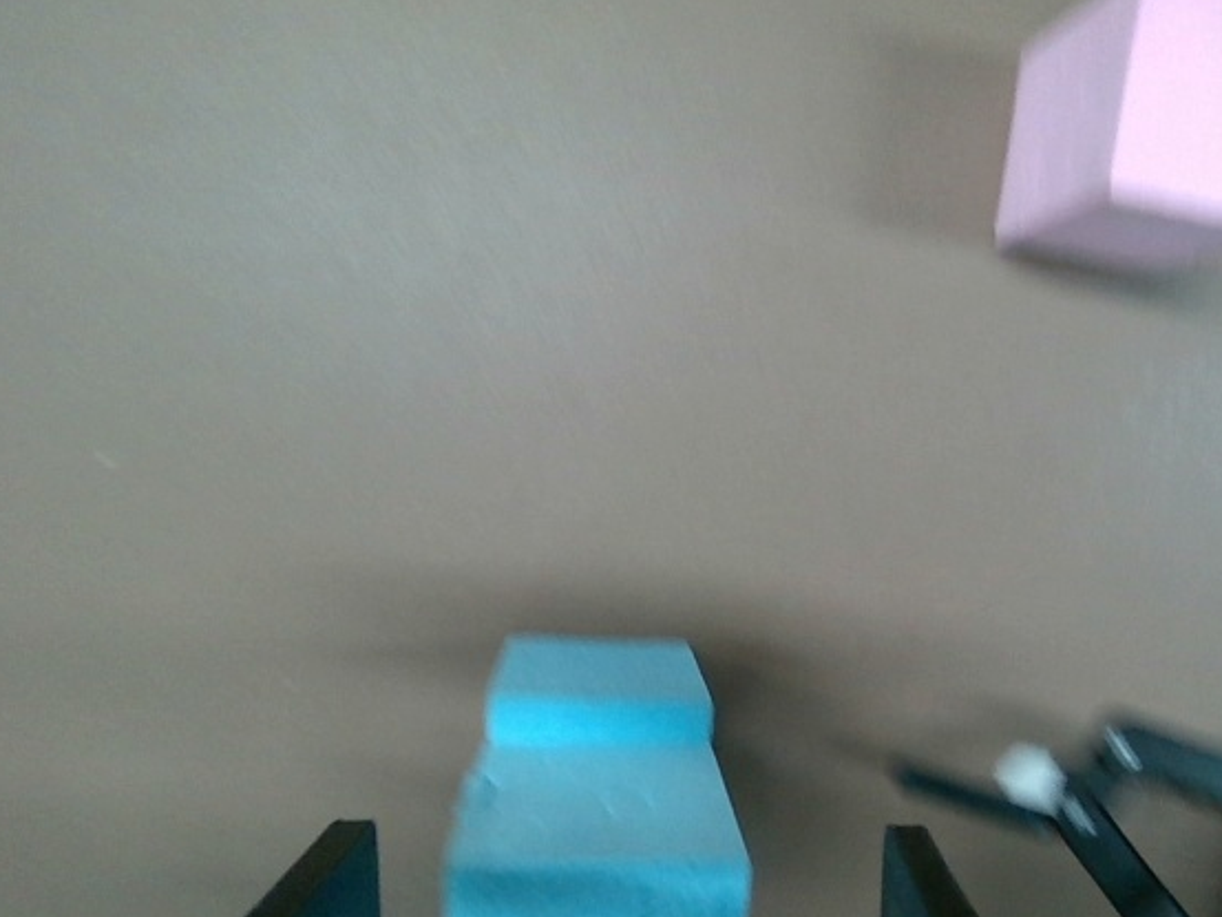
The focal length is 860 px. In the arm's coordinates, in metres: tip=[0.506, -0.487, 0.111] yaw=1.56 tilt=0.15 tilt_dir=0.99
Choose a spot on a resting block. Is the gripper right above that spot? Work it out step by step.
Resting block: at (599, 865)
Spot straight below the gripper: (633, 843)
Error right in the image ≈ -0.007 m
Error up in the image ≈ 0.004 m
Image right, in the arm's axes = (cos(yaw), sin(yaw)) = (cos(1.56), sin(1.56)) = (0.011, 1.000)
Image up, in the arm's axes = (-sin(yaw), cos(yaw)) = (-1.000, 0.011)
Move = error right × image right + error up × image up = -0.007 × (0.011, 1.000) + 0.004 × (-1.000, 0.011) = (-0.004, -0.007) m
Target = tip + move = (0.506, -0.487) + (-0.004, -0.007) = (0.502, -0.494) m
Length of the move = √((-0.004)² + (-0.007)²) = 0.008 m
Lined up (within 0.02 m)? 0.008 < 0.02, so yes
